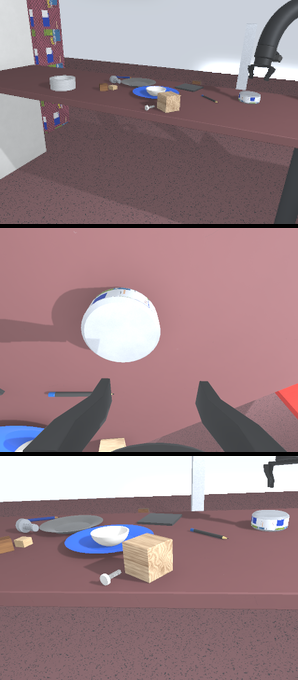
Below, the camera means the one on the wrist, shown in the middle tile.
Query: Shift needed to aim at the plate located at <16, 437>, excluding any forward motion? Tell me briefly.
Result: Needs 30.8cm left and 25.6cm down to point at the plate located at <16, 437>.
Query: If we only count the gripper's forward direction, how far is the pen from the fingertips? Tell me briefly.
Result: Close to 11.2cm.
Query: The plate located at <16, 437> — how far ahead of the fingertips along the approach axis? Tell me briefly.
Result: Around 13.7cm to go.
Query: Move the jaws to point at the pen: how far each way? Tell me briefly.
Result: Approximately 14.2cm left and 10.7cm down.
